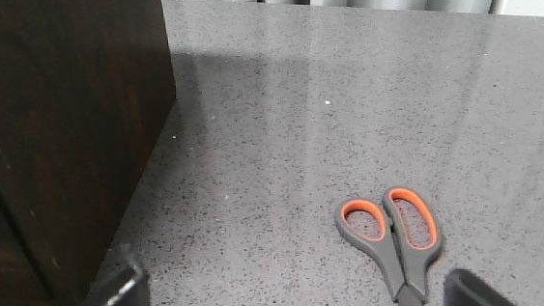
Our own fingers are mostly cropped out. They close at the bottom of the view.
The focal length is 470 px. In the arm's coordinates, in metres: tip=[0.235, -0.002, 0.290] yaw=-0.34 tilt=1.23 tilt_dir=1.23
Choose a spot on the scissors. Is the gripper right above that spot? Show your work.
Scissors: pixel (406, 273)
Spot straight below the gripper: below the picture
Error right in the picture ≈ 0.067 m
Error up in the picture ≈ 0.134 m
Picture right, in the arm's axes = (cos(yaw), sin(yaw)) = (cos(-0.34), sin(-0.34)) = (0.943, -0.333)
Picture up, in the arm's axes = (-sin(yaw), cos(yaw)) = (0.333, 0.943)
Move = error right × picture right + error up × picture up = 0.067 × (0.943, -0.333) + 0.134 × (0.333, 0.943) = (0.108, 0.104) m
New position = tip + move = (0.235, -0.002) + (0.108, 0.104) = (0.343, 0.102) m
Distance to move = √(0.108² + 0.104²) = 0.150 m
Lined up (within 0.02 m)? 0.150 ≥ 0.02, so no
